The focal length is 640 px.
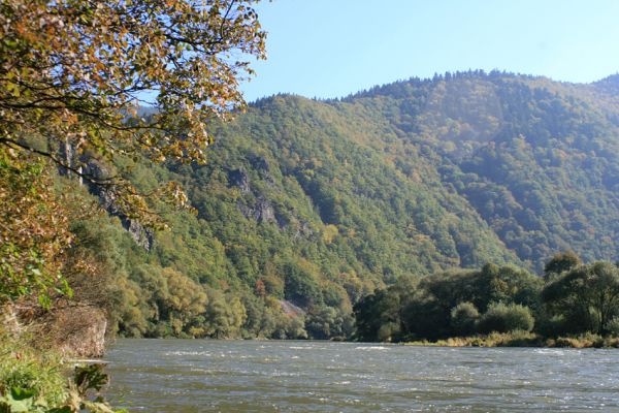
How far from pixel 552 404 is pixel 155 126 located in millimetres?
15483

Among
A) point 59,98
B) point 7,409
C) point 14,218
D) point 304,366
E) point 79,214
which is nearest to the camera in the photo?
point 7,409

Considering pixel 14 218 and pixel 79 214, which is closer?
pixel 14 218

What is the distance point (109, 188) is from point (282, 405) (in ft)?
35.0

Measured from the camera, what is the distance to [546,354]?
49281mm

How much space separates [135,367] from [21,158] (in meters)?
23.5

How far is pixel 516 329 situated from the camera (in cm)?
7881

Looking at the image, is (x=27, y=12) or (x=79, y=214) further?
(x=79, y=214)

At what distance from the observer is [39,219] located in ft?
47.5

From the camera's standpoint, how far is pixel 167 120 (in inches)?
372

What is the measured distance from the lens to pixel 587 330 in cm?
7344

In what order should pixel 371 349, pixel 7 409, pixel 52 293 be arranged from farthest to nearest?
pixel 371 349, pixel 52 293, pixel 7 409

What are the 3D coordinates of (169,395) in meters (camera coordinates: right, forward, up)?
(-4.48, 20.42, -6.06)

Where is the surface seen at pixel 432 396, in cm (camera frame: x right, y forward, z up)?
(407, 2105, -628)

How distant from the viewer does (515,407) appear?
1859 cm

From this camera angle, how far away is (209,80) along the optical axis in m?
9.98

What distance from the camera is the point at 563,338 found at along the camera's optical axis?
7119 cm

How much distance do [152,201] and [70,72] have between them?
398 cm

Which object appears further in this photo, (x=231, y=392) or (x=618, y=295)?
(x=618, y=295)

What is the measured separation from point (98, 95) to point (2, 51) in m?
1.91

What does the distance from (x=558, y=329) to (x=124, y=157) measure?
74.9 meters

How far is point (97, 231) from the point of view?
49.3 m

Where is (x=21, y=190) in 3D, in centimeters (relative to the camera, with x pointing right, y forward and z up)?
(-553, 1224, 31)
